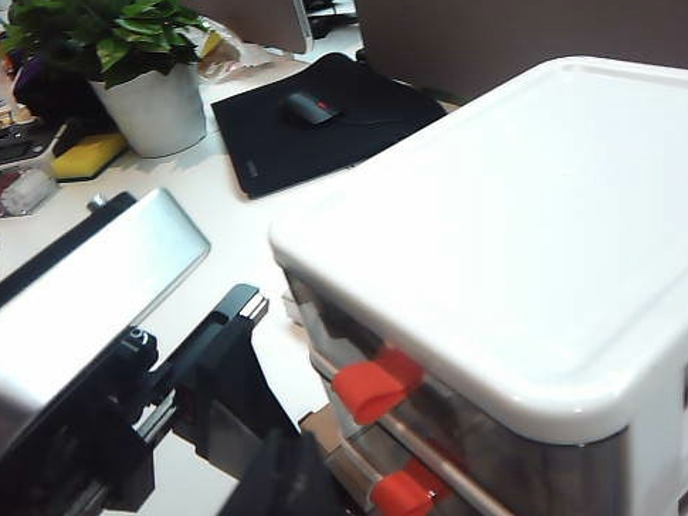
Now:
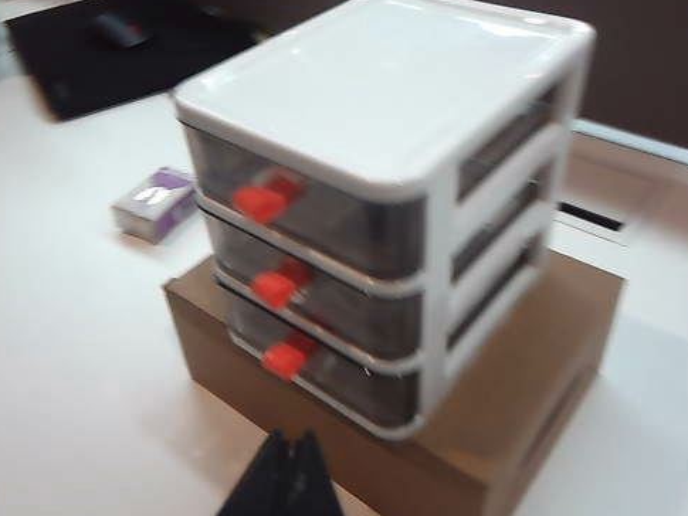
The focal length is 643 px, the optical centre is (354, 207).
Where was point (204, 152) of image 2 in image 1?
[309, 304]
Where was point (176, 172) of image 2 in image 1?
hidden
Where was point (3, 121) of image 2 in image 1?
[198, 201]
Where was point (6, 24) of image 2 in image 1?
[212, 107]
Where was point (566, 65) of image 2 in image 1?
out of view
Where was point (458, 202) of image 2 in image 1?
[687, 403]
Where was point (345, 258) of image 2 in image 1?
[493, 493]
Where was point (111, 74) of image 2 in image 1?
[297, 153]
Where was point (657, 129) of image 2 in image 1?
out of view
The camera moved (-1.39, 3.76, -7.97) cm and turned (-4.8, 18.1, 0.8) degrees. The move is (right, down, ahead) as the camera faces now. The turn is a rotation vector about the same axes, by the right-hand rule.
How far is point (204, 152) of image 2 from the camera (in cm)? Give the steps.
In image 1: (309, 304)
Lens distortion: small
Without the rotation = (309, 304) rotated by (4.8, -18.1, -0.8) degrees = (95, 256)
Shift in x = 95 − 204 = -109 px
Pixels from centre = 95 − 354 = -259 px
Depth = (focal length × move right − pixels from centre × move ahead) ÷ shift = (643 × (-1.39) − (-259) × (-7.97)) ÷ (-109) = (-893.77 − 2064.23) ÷ (-109) = -2958 ÷ (-109) = 27.1 cm
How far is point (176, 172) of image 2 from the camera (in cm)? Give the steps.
In image 1: hidden, so can't triangulate
Depth by eye ≈ 62.6 cm
